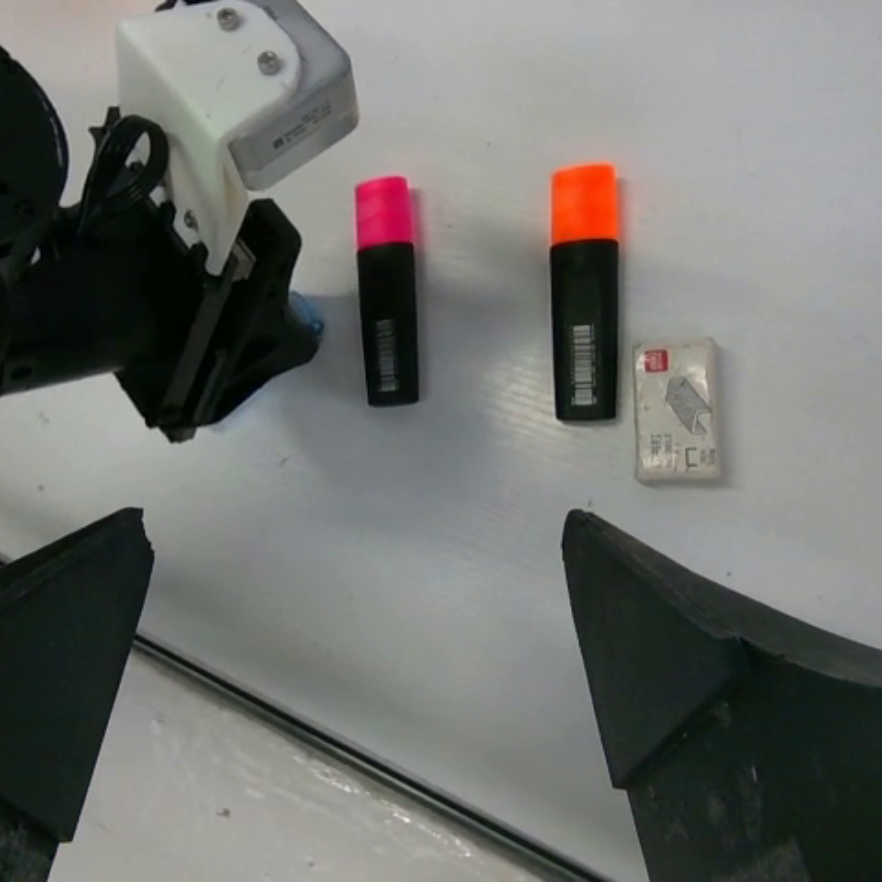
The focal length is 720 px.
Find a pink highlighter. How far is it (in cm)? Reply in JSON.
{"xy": [388, 302], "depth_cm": 32.4}
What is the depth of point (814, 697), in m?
0.06
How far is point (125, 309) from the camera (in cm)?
23.4
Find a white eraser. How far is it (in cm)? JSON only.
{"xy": [673, 372], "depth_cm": 27.1}
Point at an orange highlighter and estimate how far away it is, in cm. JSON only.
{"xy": [583, 243], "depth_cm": 29.1}
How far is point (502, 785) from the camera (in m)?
0.30
